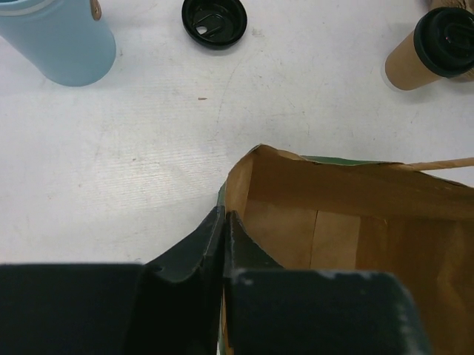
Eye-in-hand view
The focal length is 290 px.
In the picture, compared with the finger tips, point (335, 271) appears lower.
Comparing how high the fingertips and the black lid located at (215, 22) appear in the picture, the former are lower.
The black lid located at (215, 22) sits 0.357 metres from the gripper's fingertips.
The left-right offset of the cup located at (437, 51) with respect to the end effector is 0.244 metres to the right.
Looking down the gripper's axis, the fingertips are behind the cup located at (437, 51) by 0.262 metres.
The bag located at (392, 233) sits 0.279 metres from the gripper's fingertips.
